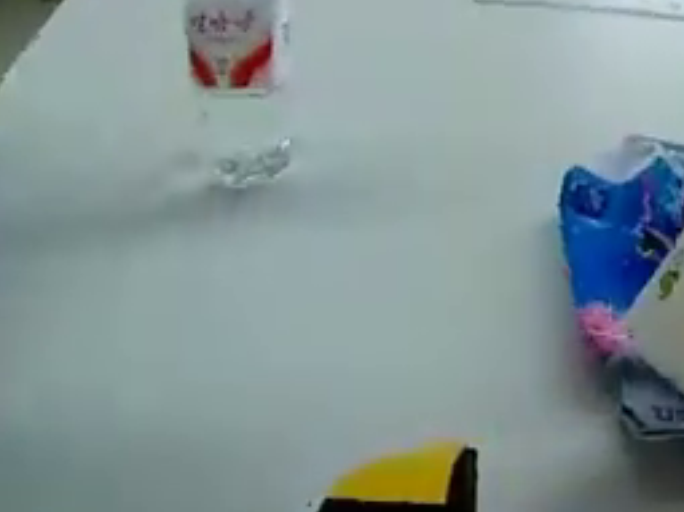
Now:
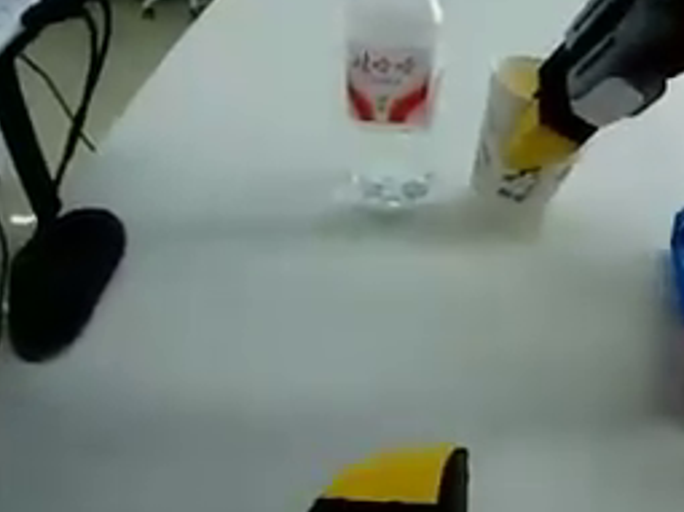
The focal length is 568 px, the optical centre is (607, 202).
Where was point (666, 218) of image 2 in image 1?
[553, 179]
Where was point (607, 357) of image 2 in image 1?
[490, 347]
